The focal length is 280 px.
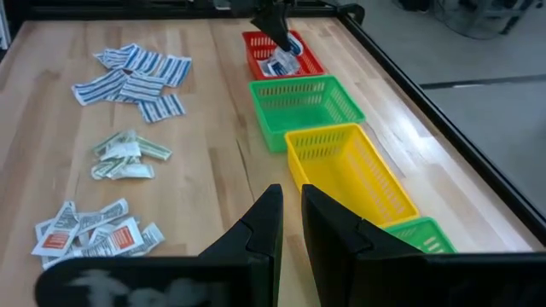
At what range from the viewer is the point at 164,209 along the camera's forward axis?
0.34m

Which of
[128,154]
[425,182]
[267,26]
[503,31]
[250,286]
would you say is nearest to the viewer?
[250,286]

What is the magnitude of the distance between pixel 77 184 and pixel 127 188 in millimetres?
61

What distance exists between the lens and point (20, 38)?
52.4 centimetres

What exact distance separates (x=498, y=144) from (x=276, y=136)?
6.905ft

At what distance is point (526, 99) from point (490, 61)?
0.55 meters

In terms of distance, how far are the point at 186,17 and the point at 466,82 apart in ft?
8.14

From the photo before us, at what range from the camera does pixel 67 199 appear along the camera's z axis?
12.89 inches

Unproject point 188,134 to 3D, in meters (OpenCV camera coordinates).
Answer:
(-0.127, -0.025, 0.418)

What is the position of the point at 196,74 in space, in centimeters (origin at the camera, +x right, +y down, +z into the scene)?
(-14.1, -14.2, 51.7)

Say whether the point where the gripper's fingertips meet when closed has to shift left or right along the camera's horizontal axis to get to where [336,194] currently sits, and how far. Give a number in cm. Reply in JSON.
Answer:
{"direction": "right", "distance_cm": 7.7}

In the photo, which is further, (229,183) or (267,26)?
(267,26)

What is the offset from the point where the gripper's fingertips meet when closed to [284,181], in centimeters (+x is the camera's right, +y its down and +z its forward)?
(0.6, 2.3, 27.5)

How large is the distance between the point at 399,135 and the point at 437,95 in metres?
2.00

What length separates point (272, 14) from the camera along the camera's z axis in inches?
17.76

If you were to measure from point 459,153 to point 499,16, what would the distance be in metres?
3.43

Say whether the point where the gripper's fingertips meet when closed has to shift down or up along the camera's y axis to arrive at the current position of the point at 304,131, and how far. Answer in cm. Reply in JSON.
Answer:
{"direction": "up", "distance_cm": 4.4}

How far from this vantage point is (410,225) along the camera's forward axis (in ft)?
0.97

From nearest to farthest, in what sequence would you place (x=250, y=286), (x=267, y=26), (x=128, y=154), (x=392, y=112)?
1. (x=250, y=286)
2. (x=128, y=154)
3. (x=267, y=26)
4. (x=392, y=112)

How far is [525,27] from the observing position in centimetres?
314.6

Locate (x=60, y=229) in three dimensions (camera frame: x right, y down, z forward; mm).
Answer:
(-230, 86, 298)

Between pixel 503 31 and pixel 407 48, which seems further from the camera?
pixel 503 31

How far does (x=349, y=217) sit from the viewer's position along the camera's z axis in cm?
7.6

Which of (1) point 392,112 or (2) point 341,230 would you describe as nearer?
(2) point 341,230

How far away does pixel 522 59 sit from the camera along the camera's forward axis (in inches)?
105.66

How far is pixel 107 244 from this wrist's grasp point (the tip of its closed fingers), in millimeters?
267

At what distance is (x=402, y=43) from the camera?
2.63 metres
